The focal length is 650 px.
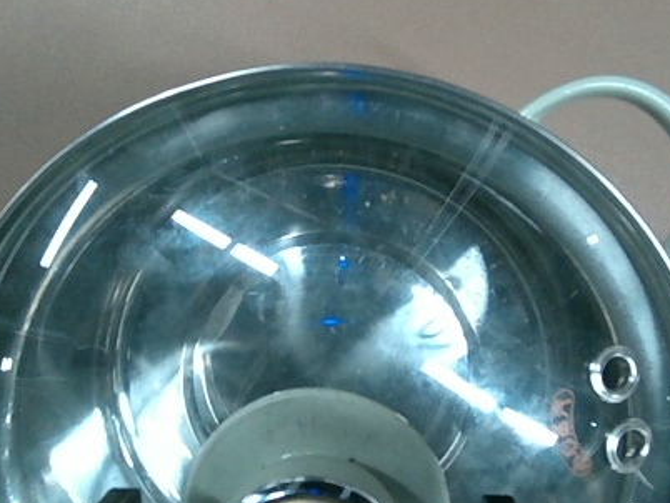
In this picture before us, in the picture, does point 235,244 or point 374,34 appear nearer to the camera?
point 235,244

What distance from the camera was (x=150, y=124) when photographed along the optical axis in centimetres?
18.7

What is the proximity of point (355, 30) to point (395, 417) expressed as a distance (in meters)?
0.204

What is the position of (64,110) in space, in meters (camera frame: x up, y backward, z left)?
(0.068, -0.319, 0.131)

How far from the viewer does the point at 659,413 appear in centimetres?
19.0

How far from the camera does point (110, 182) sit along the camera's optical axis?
197mm

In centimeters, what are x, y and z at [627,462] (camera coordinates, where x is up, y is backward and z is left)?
(-6.7, -19.7, -9.2)

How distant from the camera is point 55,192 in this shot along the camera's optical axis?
0.190 m

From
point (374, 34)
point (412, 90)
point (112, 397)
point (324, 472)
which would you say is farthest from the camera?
point (374, 34)

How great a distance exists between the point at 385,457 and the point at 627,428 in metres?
0.085

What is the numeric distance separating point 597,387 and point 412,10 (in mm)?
195

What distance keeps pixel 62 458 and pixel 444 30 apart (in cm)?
24.4

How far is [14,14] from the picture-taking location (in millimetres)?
315

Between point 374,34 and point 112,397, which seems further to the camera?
point 374,34

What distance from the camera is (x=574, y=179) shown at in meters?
0.184

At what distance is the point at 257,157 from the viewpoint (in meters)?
0.205

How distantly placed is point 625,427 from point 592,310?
0.038m

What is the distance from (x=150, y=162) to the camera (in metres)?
0.196

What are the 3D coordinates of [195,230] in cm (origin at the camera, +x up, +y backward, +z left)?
(0.7, -22.2, 4.7)

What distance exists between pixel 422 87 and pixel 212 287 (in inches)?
4.06

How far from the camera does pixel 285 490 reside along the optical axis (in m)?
0.143

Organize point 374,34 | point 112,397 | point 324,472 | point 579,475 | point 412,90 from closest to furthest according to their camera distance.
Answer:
point 324,472, point 412,90, point 579,475, point 112,397, point 374,34
